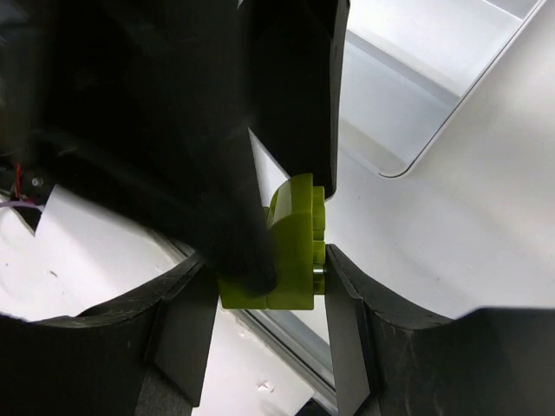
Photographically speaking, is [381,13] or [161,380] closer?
[161,380]

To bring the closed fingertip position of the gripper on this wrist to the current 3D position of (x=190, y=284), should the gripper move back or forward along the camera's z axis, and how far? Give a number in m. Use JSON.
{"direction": "back", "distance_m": 0.051}

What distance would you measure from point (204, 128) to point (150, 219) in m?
0.045

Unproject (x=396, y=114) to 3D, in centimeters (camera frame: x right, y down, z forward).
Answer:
(9.8, -8.0, 29.9)

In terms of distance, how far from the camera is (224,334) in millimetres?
371

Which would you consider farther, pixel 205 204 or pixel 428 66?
pixel 428 66

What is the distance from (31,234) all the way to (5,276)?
91 mm

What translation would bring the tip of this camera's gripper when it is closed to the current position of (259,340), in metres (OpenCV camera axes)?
(-0.021, 0.123, 0.208)

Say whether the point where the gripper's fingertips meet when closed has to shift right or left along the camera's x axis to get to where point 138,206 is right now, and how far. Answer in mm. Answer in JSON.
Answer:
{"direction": "left", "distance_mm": 35}

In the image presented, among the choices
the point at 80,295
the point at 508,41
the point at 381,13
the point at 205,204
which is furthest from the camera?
the point at 80,295

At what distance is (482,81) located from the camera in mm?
278

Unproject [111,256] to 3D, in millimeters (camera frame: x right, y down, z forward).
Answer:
(-216, 64, 420)

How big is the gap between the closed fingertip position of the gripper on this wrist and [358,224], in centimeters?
18.7

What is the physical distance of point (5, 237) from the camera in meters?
0.489

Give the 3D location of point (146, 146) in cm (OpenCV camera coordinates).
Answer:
(-3.2, -1.4, 7.9)

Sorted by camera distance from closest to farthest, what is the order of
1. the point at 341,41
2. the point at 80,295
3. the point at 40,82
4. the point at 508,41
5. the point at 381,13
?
1. the point at 40,82
2. the point at 341,41
3. the point at 508,41
4. the point at 381,13
5. the point at 80,295

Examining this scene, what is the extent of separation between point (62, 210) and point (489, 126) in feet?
1.624

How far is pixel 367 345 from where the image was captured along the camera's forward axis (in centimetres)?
6.5

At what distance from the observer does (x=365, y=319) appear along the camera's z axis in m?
0.071

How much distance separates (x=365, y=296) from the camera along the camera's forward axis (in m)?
0.087

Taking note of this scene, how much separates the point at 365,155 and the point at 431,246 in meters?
0.100

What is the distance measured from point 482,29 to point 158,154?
0.300 metres

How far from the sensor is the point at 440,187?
0.965 ft

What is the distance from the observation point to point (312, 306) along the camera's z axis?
13.4 cm

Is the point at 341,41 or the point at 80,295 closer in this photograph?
the point at 341,41

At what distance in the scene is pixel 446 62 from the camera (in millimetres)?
283

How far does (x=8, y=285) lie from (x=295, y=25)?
59.2cm
